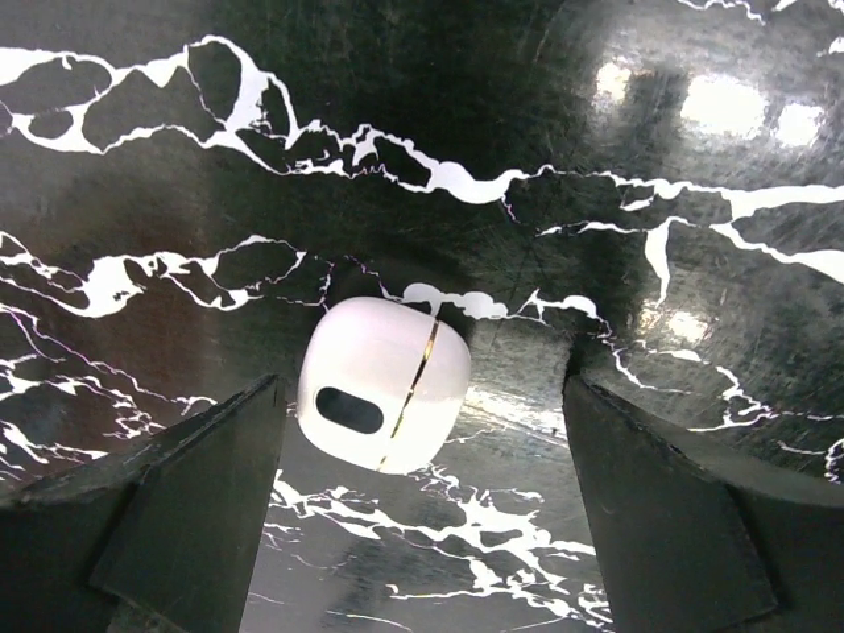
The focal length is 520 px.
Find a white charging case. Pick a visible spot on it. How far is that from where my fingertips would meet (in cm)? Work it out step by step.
Where the fingertips would meet: at (420, 389), depth ≈ 14.9 cm
White charging case: at (385, 368), depth ≈ 13.1 cm
Ahead = object depth - fingertip depth = 13.1 - 14.9 = -1.8 cm
Right of the fingertips ≈ -0.9 cm
Down from the fingertips ≈ -0.8 cm
Distance = √(ahead² + right² + down²) = √((-1.8)² + (-0.9)² + (-0.8)²) = 2.2 cm
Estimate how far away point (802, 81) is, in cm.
10.2
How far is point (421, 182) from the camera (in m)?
0.126
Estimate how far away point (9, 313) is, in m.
0.172
